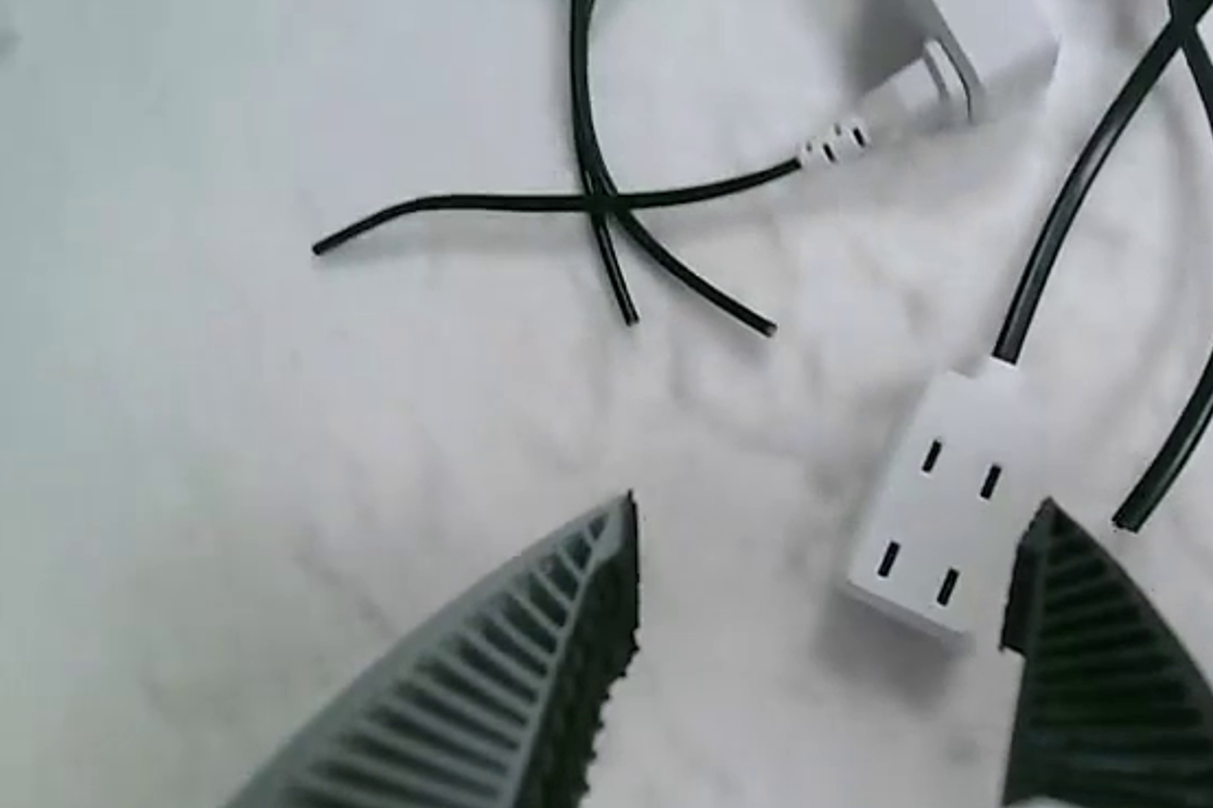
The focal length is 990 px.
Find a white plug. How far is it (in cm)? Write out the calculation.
Pixel: (962, 489)
Edge pixels: (913, 624), (1002, 363)
Apparent size = sqrt((1002 - 913)^2 + (624 - 363)^2) = 276 px
Real size ≈ 5.8 cm
Distance = focal length * real size / apparent size = 990 * 5.8 / 276 = 20.8 cm
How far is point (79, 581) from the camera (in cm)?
25.0
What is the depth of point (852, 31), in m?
0.238
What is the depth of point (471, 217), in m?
0.250
